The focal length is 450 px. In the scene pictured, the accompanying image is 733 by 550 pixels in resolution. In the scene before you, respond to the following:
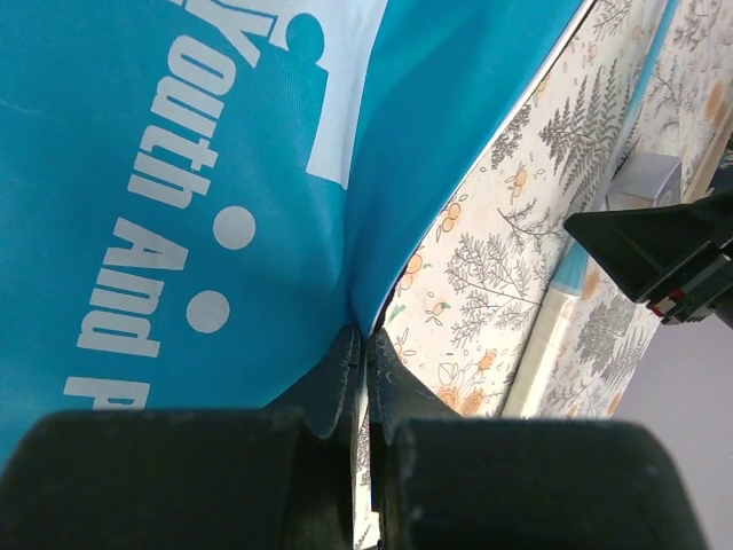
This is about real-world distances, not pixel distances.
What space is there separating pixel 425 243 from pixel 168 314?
0.452 feet

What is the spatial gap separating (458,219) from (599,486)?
22.0 cm

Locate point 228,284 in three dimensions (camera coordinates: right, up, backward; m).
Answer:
(-0.043, -0.002, -0.136)

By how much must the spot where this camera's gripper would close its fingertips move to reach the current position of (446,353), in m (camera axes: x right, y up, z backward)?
(0.051, -0.028, -0.135)

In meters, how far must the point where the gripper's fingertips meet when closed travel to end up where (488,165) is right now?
0.14

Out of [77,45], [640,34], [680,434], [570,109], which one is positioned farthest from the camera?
[680,434]

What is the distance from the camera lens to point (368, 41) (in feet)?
0.44

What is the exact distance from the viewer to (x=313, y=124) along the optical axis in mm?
133

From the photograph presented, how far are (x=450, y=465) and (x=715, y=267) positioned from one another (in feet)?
0.95

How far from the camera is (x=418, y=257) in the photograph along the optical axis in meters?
0.23

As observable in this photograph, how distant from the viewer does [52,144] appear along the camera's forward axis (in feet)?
0.33

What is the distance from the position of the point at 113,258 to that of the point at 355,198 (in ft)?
0.24

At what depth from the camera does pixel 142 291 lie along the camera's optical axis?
12.3 cm

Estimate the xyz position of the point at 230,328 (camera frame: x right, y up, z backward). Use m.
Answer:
(-0.043, -0.015, -0.141)

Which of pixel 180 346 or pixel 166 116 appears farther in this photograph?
pixel 180 346

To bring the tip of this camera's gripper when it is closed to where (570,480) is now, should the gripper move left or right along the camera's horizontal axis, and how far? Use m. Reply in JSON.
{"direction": "right", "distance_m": 0.016}

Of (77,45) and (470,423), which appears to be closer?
(470,423)

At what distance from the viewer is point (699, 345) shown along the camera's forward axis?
65.0 cm

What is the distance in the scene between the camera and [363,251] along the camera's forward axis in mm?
142

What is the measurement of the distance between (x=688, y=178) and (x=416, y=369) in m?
0.43

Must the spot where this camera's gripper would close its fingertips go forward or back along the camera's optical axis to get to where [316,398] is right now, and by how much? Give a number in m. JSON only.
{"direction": "back", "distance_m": 0.064}

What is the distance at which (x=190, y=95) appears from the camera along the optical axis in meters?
0.11

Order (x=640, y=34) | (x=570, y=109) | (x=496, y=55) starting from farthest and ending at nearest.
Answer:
(x=640, y=34) > (x=570, y=109) > (x=496, y=55)

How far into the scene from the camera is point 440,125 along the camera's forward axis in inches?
5.17

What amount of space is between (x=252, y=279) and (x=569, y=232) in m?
0.26

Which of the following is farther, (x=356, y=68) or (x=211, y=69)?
(x=356, y=68)

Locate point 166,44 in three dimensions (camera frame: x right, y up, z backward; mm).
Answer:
(-48, 57, -106)
